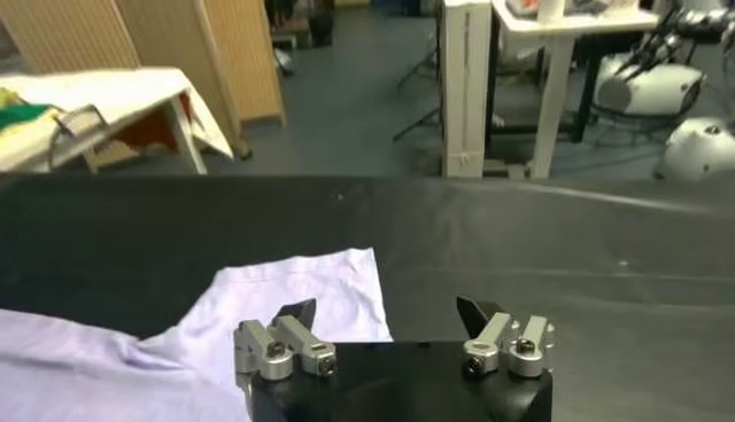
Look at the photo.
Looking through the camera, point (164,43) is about 1.98 m away.
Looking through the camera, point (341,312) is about 0.31 m away.
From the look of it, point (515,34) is 1.02 m from the camera.
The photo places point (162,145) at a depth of 1.21 m.
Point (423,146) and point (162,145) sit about 1.44 m from each other.
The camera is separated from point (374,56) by 3.89 m.
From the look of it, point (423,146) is 2.25 m from the camera.
